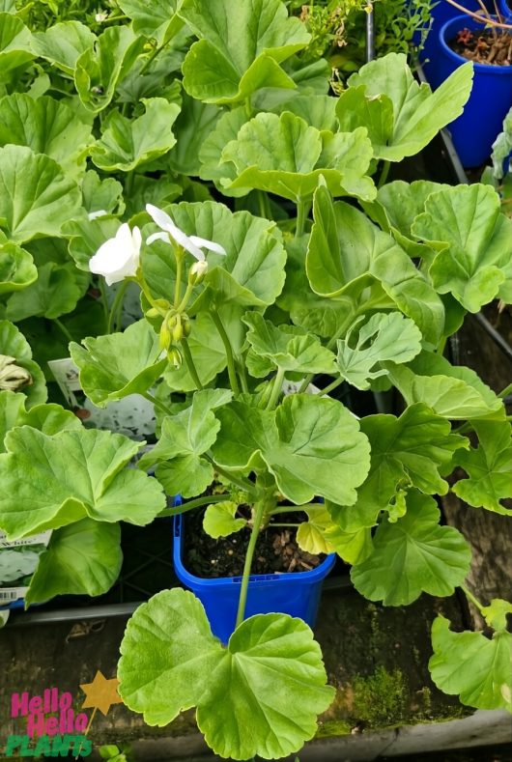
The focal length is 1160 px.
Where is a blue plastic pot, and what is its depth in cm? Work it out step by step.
Position in the image: (259, 591)
Opposite edges: (178, 578), (319, 599)
Apparent size = √((319 − 178)² + (599 − 578)²) = 143 px
True size ≈ 7.4 cm
Distance from the camera = focal length × true size ÷ apparent size = 1160 × 7.4 ÷ 143 = 60.0 cm
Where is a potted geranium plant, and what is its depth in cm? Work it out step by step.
Position in the image: (309, 441)
Opposite edges: (266, 755), (362, 70)
Apparent size = √((362 − 266)² + (755 − 70)²) = 692 px
True size ≈ 33.9 cm
Distance from the camera = focal length × true size ÷ apparent size = 1160 × 33.9 ÷ 692 = 56.8 cm
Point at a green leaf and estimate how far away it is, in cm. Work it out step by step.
Position in the image: (225, 676)
Opposite edges: (123, 641), (324, 709)
Apparent size = √((324 − 123)² + (709 − 641)²) = 212 px
True size ≈ 9.5 cm
Distance from the camera = focal length × true size ÷ apparent size = 1160 × 9.5 ÷ 212 = 52.0 cm
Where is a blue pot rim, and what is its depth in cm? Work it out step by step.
Position in the image: (252, 578)
Opposite edges: (175, 562), (326, 576)
Apparent size = √((326 − 175)² + (576 − 562)²) = 152 px
True size ≈ 7.7 cm
Distance from the camera = focal length × true size ÷ apparent size = 1160 × 7.7 ÷ 152 = 58.8 cm
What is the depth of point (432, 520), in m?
0.594
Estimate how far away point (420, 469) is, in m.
0.567
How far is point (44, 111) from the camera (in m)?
0.676
